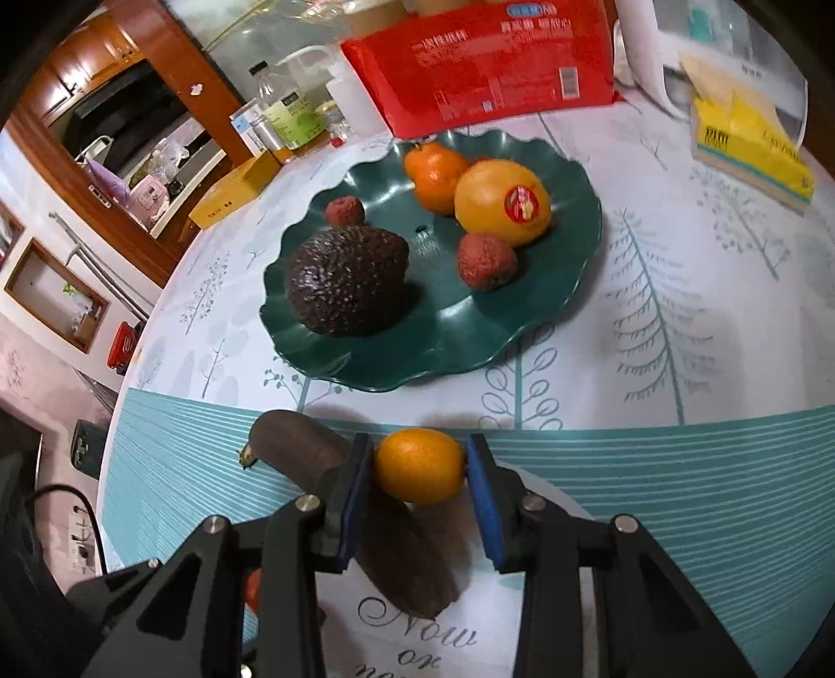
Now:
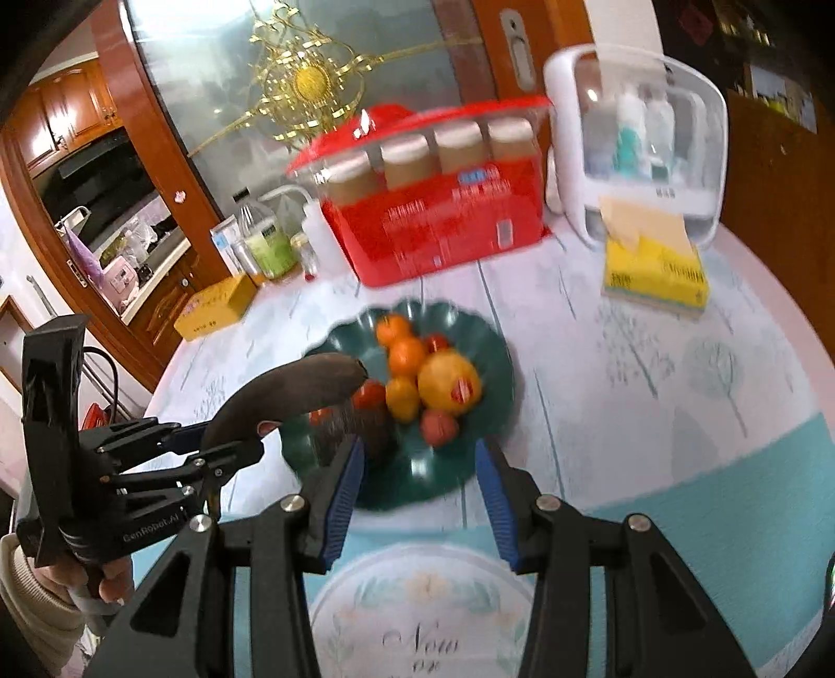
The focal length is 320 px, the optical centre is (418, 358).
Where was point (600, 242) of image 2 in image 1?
[683, 111]
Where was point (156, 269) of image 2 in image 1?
[188, 182]
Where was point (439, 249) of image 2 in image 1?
[488, 92]
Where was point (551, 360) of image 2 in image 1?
[643, 206]
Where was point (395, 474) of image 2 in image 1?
[414, 332]
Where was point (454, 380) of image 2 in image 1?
[510, 188]
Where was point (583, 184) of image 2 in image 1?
[658, 41]
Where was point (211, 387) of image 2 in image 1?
[215, 265]
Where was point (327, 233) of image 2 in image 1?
[355, 86]
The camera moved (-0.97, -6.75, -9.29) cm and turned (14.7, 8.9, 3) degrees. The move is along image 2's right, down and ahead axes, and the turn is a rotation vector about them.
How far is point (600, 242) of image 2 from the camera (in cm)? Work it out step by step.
Same point in image 1: (683, 111)
Lens distortion: too large to triangulate
Estimated depth ≈ 37.8 cm
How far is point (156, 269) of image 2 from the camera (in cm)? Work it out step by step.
Same point in image 1: (188, 182)
Lens distortion: too large to triangulate
Estimated depth ≈ 111.9 cm
